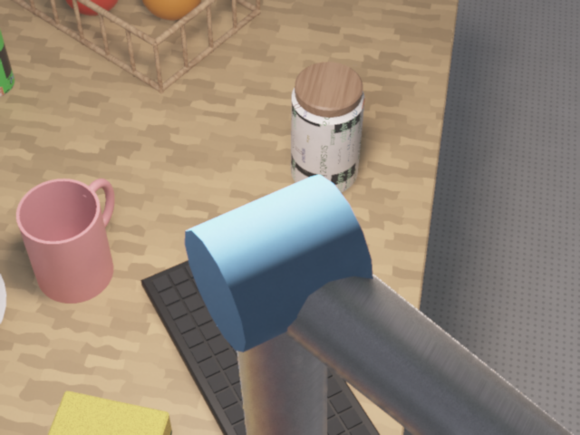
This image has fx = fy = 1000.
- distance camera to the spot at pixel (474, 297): 181 centimetres
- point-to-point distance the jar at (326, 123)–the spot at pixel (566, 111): 118 centimetres
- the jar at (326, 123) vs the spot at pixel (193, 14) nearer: the jar at (326, 123)
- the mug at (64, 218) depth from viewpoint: 107 centimetres
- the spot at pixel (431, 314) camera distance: 179 centimetres
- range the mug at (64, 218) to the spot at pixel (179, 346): 19 centimetres
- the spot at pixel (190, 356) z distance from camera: 100 centimetres
